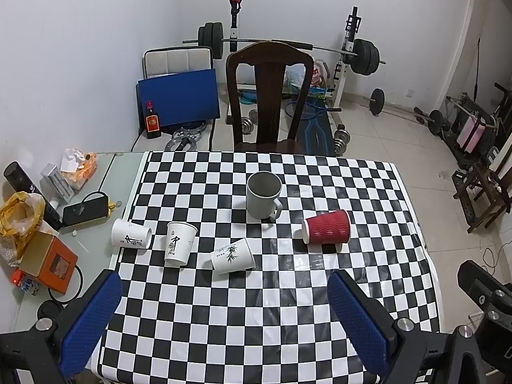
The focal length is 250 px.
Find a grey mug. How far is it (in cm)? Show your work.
Location: (265, 185)
Edges: (264, 171), (264, 218)
Span in pixels = 218 − 171 = 47 px
Actual span ≈ 12.7 cm
Depth = focal length × actual span / span in pixels = 250 × 12.7 / 47 = 67.6 cm
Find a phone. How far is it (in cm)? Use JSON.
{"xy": [93, 209], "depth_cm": 69.3}
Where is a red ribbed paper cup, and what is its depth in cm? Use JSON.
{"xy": [330, 227], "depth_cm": 57.8}
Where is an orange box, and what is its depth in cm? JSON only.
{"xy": [48, 259], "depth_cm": 48.9}
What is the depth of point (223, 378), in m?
0.437
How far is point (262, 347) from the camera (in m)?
0.479
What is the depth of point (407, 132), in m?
2.186
